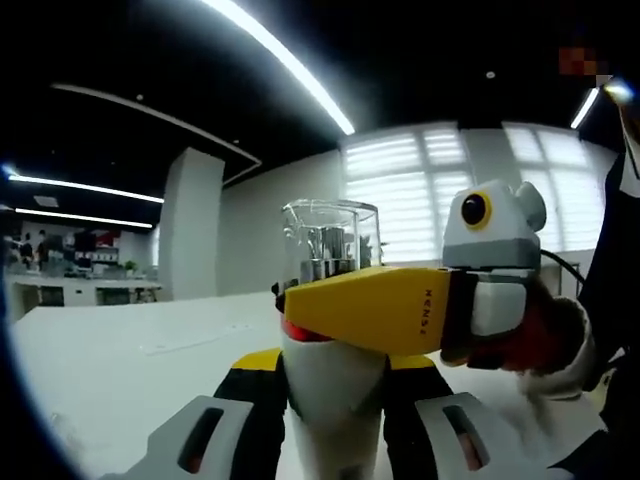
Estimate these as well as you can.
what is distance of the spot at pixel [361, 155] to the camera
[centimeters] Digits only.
266.0

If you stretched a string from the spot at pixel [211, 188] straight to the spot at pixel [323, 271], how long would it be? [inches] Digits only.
127.4

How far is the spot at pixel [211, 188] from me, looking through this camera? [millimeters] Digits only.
2648

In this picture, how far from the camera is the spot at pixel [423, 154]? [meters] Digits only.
2.291

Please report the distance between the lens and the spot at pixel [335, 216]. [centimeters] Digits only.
8.2

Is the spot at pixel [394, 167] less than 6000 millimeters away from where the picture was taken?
yes

